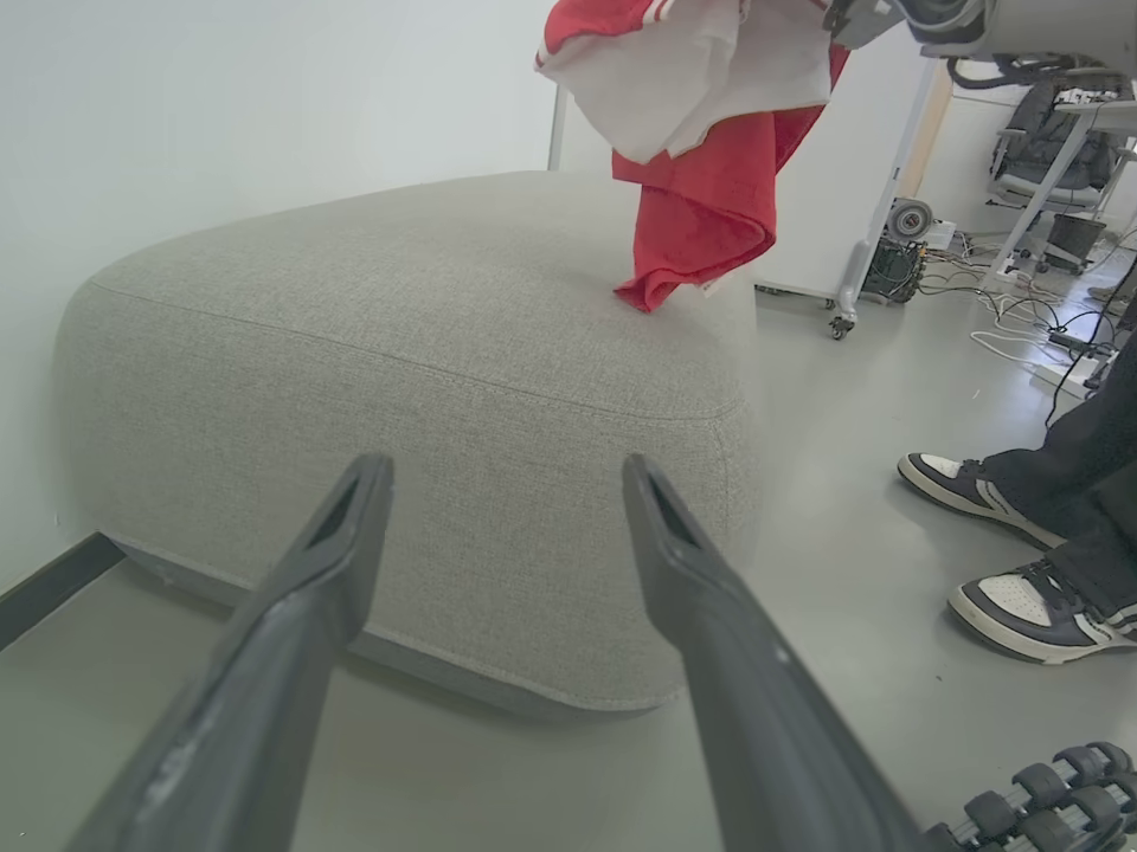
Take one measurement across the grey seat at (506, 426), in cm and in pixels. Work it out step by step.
Real span: about 50.5 cm
Endpoints: (97, 274), (757, 520)
Span in pixels = sqrt((757 - 97)^2 + (520 - 274)^2) = 704 px
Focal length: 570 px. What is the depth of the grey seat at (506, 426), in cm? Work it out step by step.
Depth = focal length * real span / span in pixels = 570 * 50.5 / 704 = 40.9 cm
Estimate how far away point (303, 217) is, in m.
0.534
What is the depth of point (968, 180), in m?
2.988
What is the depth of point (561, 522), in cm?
33.9
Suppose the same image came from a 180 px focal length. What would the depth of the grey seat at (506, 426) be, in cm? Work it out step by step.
Depth = focal length * real span / span in pixels = 180 * 50.5 / 704 = 12.9 cm
